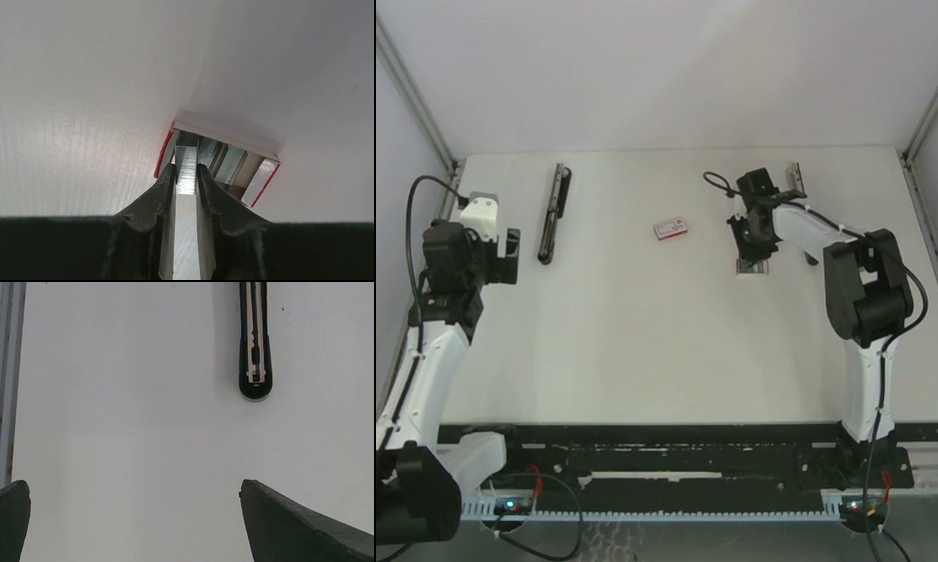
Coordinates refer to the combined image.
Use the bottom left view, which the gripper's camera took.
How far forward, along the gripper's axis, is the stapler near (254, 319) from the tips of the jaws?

Around 21.0cm

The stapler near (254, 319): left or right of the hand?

Right

